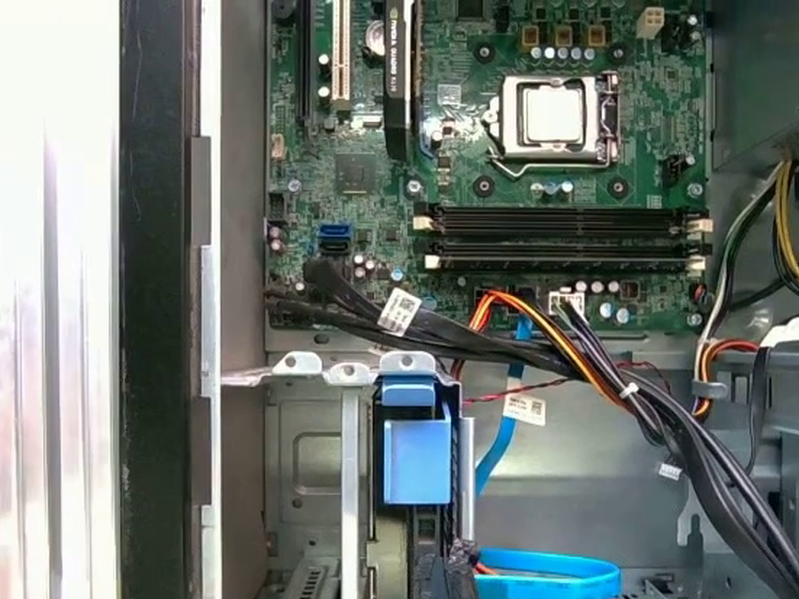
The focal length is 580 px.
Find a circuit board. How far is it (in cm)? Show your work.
Position in the image: (337, 177)
Edges: (270, 166), (705, 166)
Apparent size = 705 - 270 = 435 px
Real size ≈ 24.2 cm
Depth = focal length · real size / apparent size = 580 · 24.2 / 435 = 32.3 cm
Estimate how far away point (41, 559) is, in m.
0.34
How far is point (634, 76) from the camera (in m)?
0.32
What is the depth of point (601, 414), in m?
0.34
